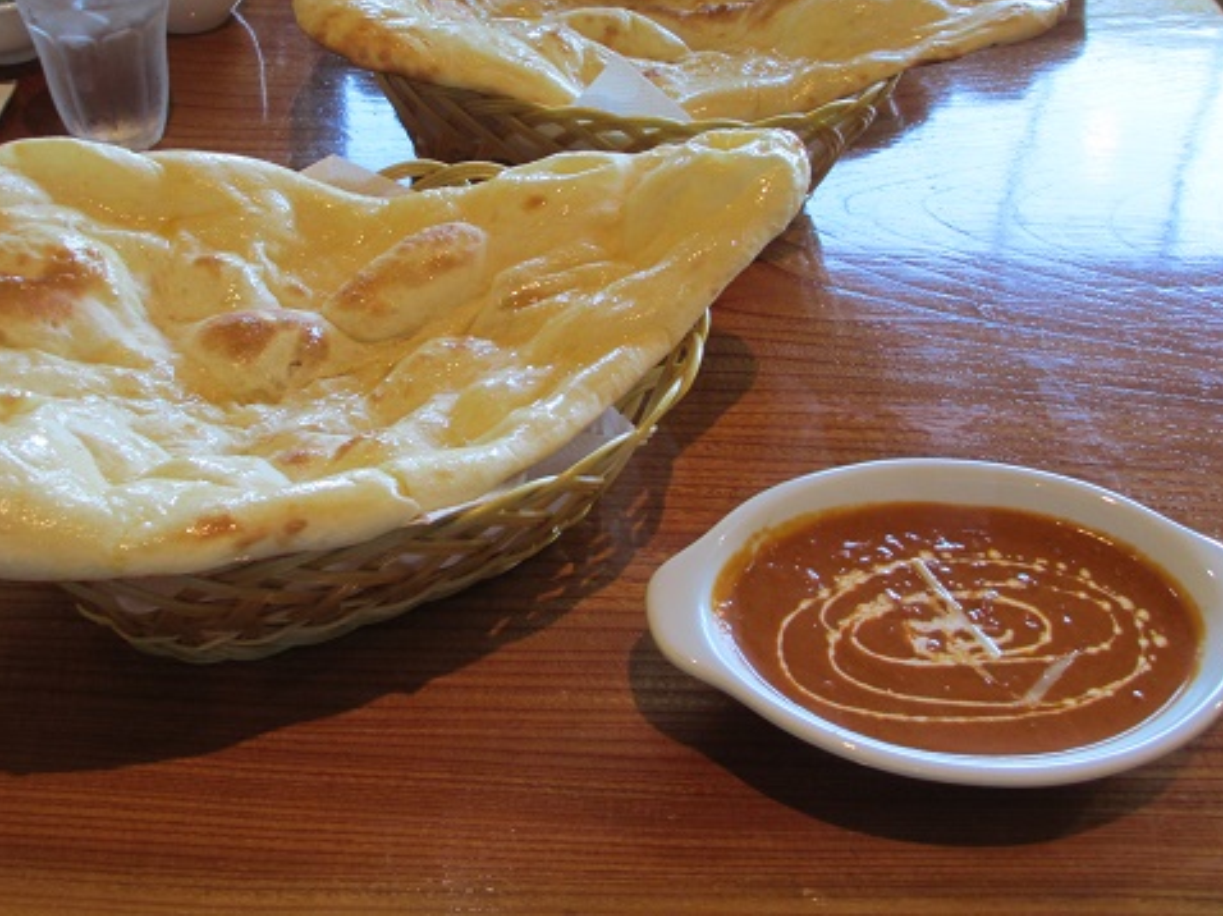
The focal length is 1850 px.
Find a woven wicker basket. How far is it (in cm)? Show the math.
Location: (390, 556)
Opposite edges: (154, 653), (702, 356)
Span in pixels = √((702 − 154)² + (653 − 356)²) = 623 px
Physical span ≈ 20.2 cm
Depth = focal length × physical span ÷ span in pixels = 1850 × 20.2 ÷ 623 = 60.0 cm
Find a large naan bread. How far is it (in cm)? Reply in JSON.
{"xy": [244, 346], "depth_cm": 65.8}
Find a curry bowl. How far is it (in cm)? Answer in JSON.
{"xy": [965, 623], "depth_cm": 60.6}
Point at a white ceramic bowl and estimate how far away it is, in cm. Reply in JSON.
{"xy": [981, 487], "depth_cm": 65.0}
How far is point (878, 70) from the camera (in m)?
0.825
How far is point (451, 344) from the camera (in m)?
0.665
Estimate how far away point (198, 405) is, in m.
0.641
